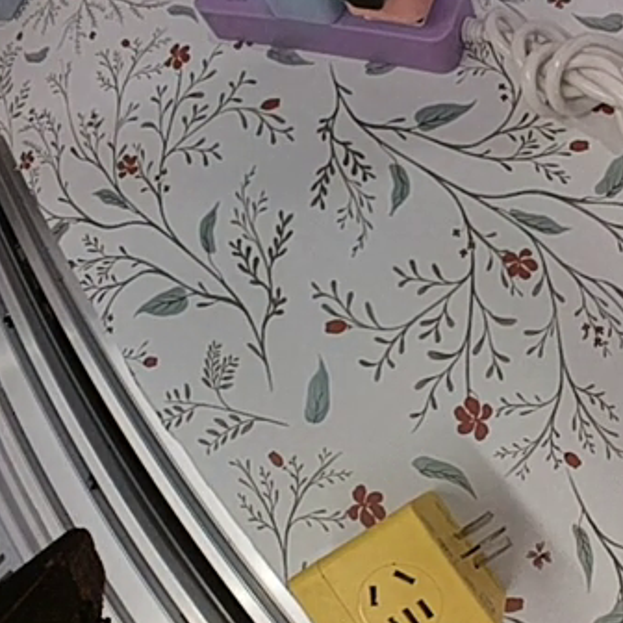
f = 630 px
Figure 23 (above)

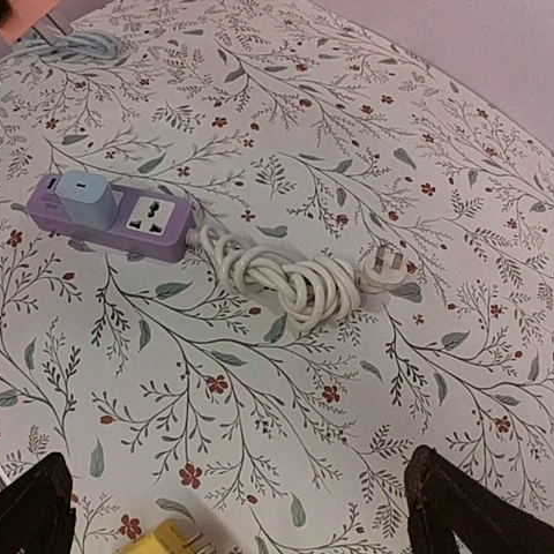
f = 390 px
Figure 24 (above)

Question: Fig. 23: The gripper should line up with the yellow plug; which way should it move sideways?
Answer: Right.

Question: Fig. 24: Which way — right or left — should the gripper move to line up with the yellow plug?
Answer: Left.

